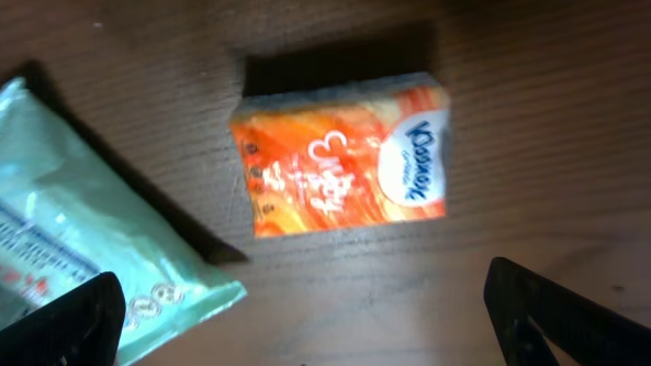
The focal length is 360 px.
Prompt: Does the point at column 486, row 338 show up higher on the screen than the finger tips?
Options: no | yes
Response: no

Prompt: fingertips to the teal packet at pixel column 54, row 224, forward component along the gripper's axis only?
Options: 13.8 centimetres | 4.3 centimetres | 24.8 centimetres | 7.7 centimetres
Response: 4.3 centimetres

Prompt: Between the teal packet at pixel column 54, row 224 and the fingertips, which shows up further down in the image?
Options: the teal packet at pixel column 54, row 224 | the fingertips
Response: the fingertips

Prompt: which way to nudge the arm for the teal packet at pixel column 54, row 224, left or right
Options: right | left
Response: left

